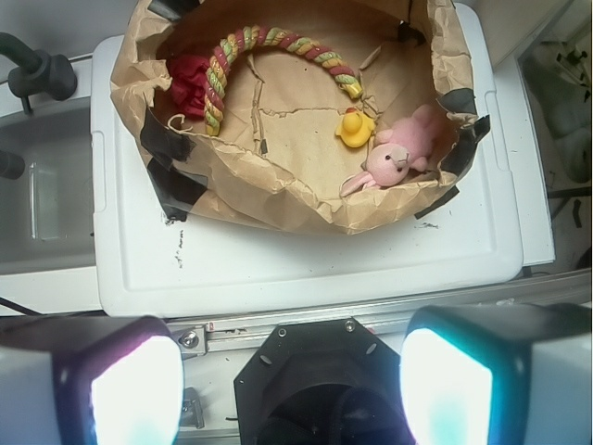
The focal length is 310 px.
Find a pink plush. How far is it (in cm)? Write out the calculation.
Location: (402, 148)
Edges: (341, 189), (443, 125)
Apparent size = √((443 − 341)² + (189 − 125)²) = 120 px
Physical size ≈ 10.3 cm
Depth = focal length × physical size ÷ apparent size = 310 × 10.3 ÷ 120 = 26.6 cm
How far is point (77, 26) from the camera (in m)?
0.312
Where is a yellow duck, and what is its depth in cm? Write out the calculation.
Location: (355, 129)
Edges: (346, 145), (363, 113)
Apparent size = √((363 − 346)² + (145 − 113)²) = 36 px
Physical size ≈ 3.3 cm
Depth = focal length × physical size ÷ apparent size = 310 × 3.3 ÷ 36 = 28.4 cm
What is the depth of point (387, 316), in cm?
29.3
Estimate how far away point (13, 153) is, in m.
0.357
